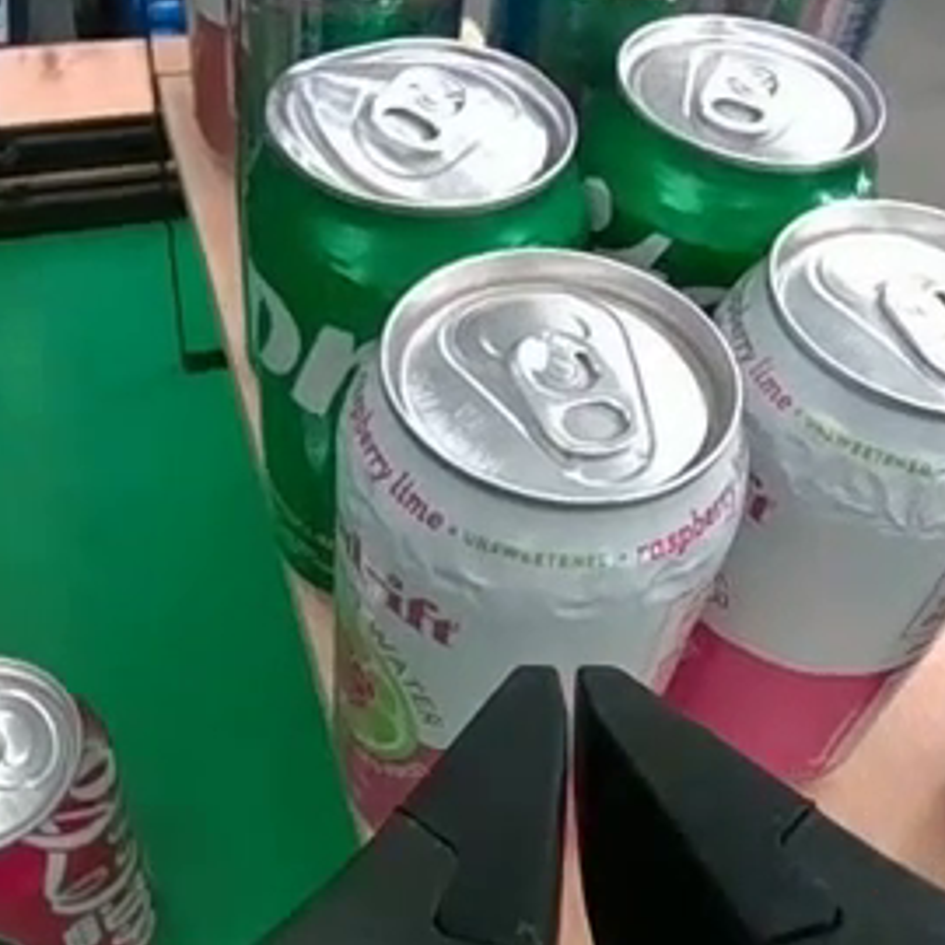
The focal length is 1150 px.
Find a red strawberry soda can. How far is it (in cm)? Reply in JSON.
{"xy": [1, 855], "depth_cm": 26.4}
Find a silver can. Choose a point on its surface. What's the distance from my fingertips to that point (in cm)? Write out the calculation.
Where the fingertips would meet: pixel (591, 722), depth ≈ 10.9 cm
Silver can: pixel (544, 411), depth ≈ 16.5 cm
Ahead = object depth - fingertip depth = 16.5 - 10.9 = 5.6 cm
Right of the fingertips ≈ -0.1 cm
Down from the fingertips ≈ -3.5 cm
Total distance = √(ahead² + right² + down²) = √(5.6² + (-0.1)² + (-3.5)²) = 6.6 cm
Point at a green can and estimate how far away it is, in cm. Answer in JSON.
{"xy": [411, 176], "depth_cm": 19.4}
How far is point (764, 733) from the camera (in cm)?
24.1
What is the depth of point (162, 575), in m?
0.459
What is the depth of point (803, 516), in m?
0.190
